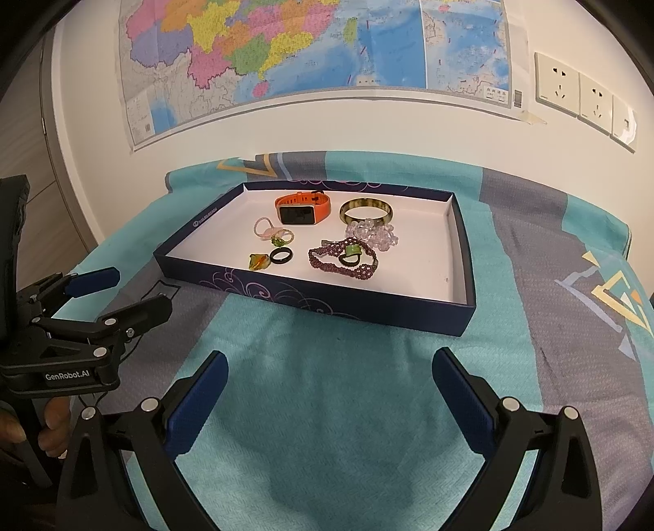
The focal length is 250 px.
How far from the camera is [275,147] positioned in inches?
16.14

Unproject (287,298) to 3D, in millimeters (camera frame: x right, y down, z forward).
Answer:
(-31, 12, 186)

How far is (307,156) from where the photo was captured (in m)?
0.390

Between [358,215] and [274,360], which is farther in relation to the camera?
[358,215]

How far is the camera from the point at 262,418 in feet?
0.424

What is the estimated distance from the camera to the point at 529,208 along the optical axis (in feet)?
0.968

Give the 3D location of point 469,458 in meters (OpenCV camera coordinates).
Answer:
(0.077, 0.097, 0.095)

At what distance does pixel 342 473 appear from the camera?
102mm

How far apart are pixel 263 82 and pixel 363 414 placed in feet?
1.608

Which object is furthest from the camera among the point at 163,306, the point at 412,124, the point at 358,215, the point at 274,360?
the point at 412,124

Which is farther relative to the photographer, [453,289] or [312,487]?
[453,289]

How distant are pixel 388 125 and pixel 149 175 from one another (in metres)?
0.673

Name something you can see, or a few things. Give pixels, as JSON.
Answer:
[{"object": "amber bangle", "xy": [367, 211]}, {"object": "small green ring", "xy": [278, 242]}, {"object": "green-and-black ring", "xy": [350, 254]}, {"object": "clear crystal beads", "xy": [373, 235]}, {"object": "yellow-green ring", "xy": [258, 262]}]

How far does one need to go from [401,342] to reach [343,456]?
8.4 cm

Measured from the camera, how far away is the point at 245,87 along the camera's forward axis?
33.8 cm

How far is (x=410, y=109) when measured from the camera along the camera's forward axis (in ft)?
0.976

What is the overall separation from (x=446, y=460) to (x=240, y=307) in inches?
7.29

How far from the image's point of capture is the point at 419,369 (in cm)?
14.4
